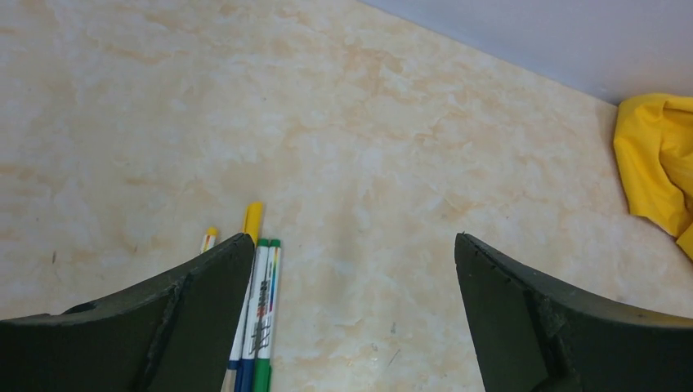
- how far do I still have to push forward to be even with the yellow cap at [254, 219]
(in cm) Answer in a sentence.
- It's 11.0 centimeters.
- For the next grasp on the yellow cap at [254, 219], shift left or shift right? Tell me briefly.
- Left for the yellow cap at [254, 219].
